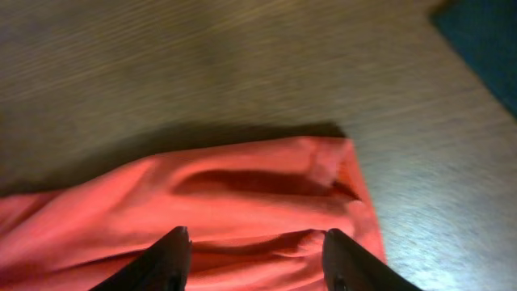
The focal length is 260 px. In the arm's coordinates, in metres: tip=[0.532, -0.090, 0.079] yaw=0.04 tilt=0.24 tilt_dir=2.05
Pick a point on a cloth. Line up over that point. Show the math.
Cloth: pixel (257, 195)
Where the gripper would land: (268, 177)
Offset right in the picture: about -0.006 m
Offset up in the picture: about -0.010 m
Picture right, in the arm's axes = (cos(yaw), sin(yaw)) = (cos(0.04), sin(0.04)) = (0.999, 0.040)
Picture up, in the arm's axes = (-sin(yaw), cos(yaw)) = (-0.040, 0.999)
Move = offset right * picture right + offset up * picture up = -0.006 * (0.999, 0.040) + (-0.010) * (-0.040, 0.999) = (-0.006, -0.010) m
New position = tip + move = (0.532, -0.090) + (-0.006, -0.010) = (0.526, -0.100) m
Distance to move = sqrt((-0.006)^2 + (-0.010)^2) = 0.012 m
Lined up to begin with (within 0.02 m)? 0.012 < 0.02, so yes
